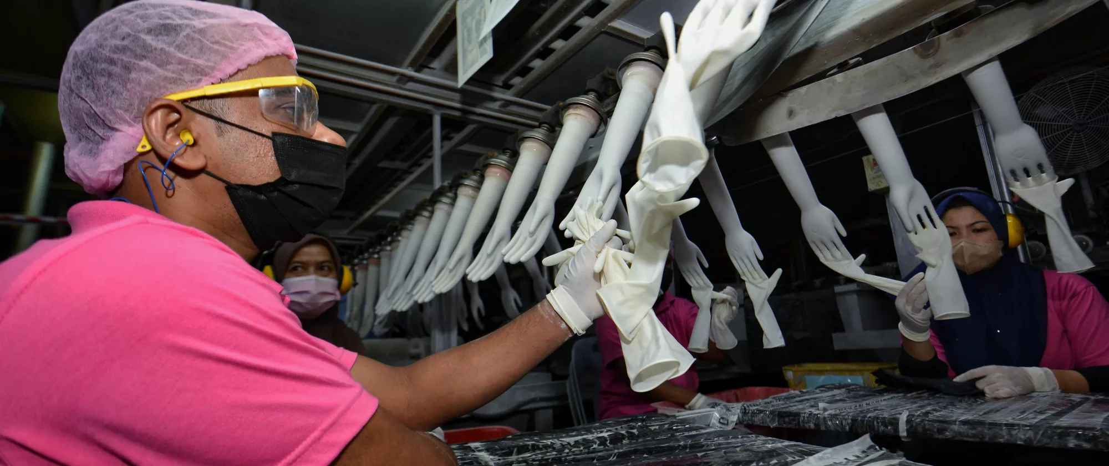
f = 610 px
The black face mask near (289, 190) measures 18.9cm across.
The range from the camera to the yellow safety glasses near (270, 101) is 62.5cm.
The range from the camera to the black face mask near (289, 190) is 64.1cm.
